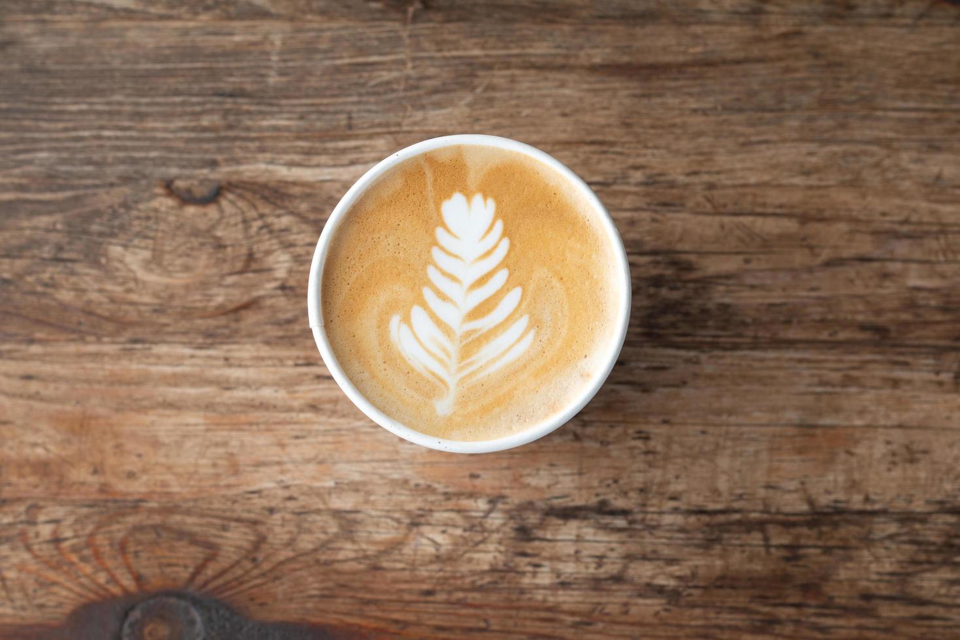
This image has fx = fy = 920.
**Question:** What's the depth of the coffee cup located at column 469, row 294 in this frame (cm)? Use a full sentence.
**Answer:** The depth of the coffee cup located at column 469, row 294 is 26.4 cm.

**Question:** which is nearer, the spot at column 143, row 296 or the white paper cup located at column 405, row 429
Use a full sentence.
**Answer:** Comparing the spot at column 143, row 296 with the white paper cup located at column 405, row 429, the nearer to the camera is the white paper cup located at column 405, row 429.

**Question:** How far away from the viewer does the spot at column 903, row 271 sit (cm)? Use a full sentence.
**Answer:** Measured from the camera, the spot at column 903, row 271 is 29.8 cm away.

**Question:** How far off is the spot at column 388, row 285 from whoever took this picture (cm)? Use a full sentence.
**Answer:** The estimated depth of the spot at column 388, row 285 from the camera is 26.4 cm.

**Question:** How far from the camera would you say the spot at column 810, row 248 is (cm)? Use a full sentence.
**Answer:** Along the camera's viewing axis, the spot at column 810, row 248 is 29.8 cm out.

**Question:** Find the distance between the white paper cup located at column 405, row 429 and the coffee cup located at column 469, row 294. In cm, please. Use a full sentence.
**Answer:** distance from the white paper cup located at column 405, row 429 to the coffee cup located at column 469, row 294 is roughly 4.2 cm

